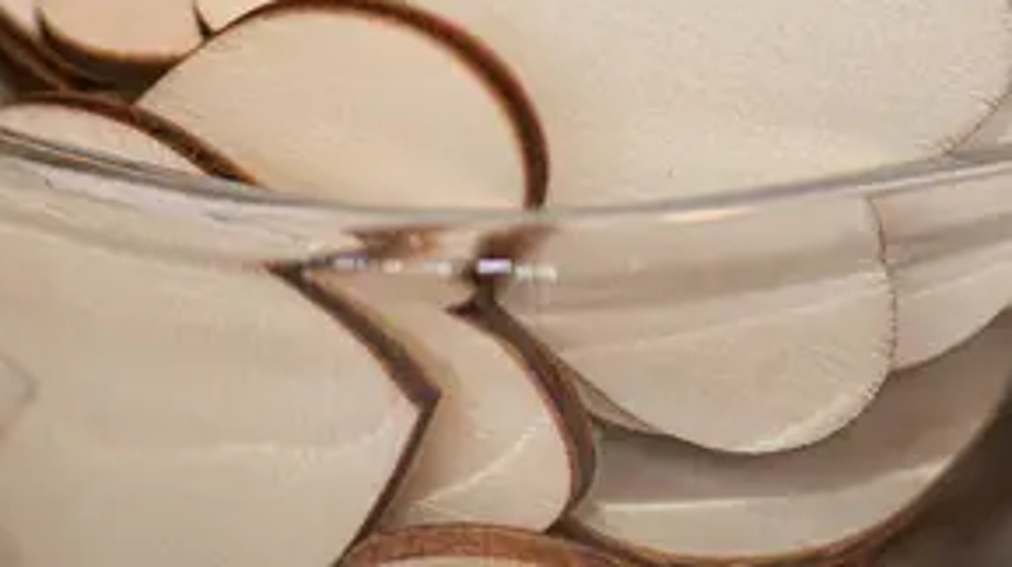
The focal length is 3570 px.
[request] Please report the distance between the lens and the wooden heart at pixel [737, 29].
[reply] Around 22.2 centimeters
